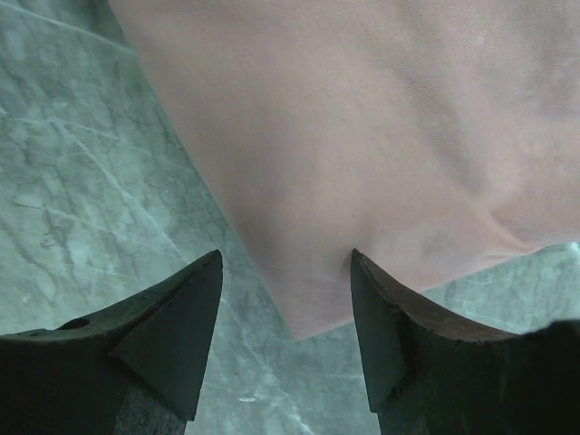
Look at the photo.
Depth check: which is nearer the camera, the spot at (414, 358) or the spot at (226, 303)? Use a full sentence.
Of the spot at (226, 303) and the spot at (414, 358), the one nearer the lens is the spot at (414, 358).
The spot at (43, 265) vs the spot at (216, 306): how much deeper into the scene is the first? Use a full sentence.
Depth-wise, the spot at (43, 265) exceeds the spot at (216, 306) by 0.027 m.
Is it the spot at (82, 304) or the spot at (355, 252) that's closer to the camera? Use a full sentence.
Out of the spot at (82, 304) and the spot at (355, 252), closest to the camera is the spot at (355, 252).
dist the spot at (226, 303) to the spot at (82, 304)? Use a full sentence.
The 3D distance between the spot at (226, 303) and the spot at (82, 304) comes to 0.070 m.
